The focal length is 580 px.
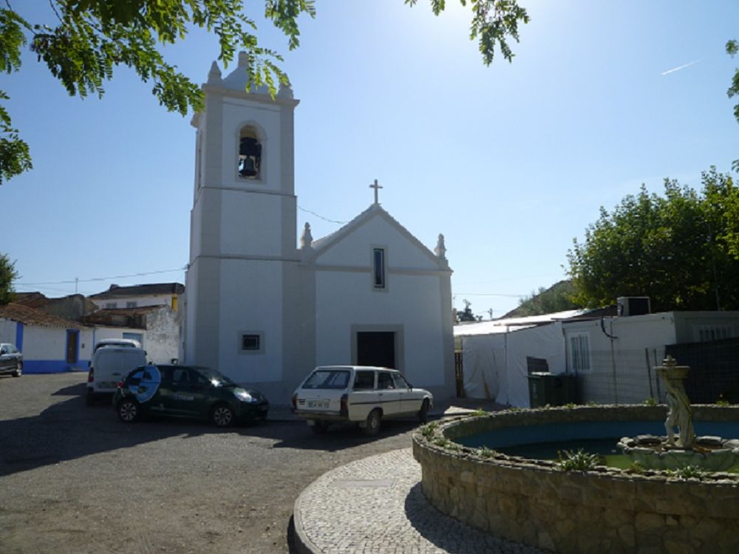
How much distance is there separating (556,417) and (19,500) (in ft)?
26.6

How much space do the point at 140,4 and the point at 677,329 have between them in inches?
487

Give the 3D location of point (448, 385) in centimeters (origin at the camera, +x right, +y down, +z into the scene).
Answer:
(290, 396, 2106)

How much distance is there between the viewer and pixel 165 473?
880 centimetres

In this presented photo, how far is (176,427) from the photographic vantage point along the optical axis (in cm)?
1381

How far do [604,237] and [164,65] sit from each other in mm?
21244

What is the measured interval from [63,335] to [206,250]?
25.4 m

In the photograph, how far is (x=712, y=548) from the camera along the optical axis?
4254 millimetres

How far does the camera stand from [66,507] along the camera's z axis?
6.97 metres

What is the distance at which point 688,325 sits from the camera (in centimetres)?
1265

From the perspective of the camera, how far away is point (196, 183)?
20547 millimetres

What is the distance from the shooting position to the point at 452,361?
69.5 feet

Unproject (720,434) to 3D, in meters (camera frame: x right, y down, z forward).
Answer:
(5.61, 2.52, 9.22)

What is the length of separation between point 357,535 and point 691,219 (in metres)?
20.0

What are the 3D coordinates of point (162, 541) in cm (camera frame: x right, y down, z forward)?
(-207, 266, 578)

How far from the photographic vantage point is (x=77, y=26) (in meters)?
5.25

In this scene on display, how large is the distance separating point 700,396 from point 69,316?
166 feet

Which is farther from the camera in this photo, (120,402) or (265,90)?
(265,90)

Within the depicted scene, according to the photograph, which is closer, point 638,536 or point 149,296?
point 638,536

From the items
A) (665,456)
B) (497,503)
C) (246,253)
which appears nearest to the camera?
(497,503)

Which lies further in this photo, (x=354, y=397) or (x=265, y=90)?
(x=265, y=90)

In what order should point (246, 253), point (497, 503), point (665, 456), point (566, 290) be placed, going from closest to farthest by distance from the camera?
point (497, 503) < point (665, 456) < point (246, 253) < point (566, 290)

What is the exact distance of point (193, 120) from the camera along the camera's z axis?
20906 mm
